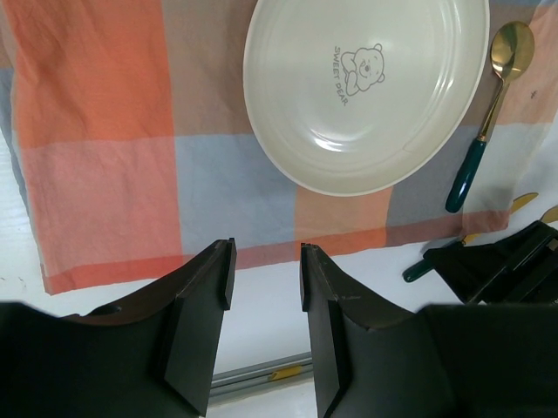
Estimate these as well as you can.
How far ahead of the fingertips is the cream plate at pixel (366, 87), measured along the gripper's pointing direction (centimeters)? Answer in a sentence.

Counting only the direction the gripper points, the cream plate at pixel (366, 87) is ahead of the jaw tips by 17.1 cm.

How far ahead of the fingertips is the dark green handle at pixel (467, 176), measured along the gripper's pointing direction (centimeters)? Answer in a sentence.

Counting only the direction the gripper points, the dark green handle at pixel (467, 176) is ahead of the jaw tips by 17.0 cm.

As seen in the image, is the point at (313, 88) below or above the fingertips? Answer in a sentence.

The point at (313, 88) appears above the fingertips in the image.

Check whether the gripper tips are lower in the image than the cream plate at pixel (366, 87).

Yep.

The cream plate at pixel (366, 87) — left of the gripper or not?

Nope

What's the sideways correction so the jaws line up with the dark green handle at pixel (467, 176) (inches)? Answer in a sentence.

The left-right offset of the dark green handle at pixel (467, 176) with respect to the end effector is 7.8 in right.

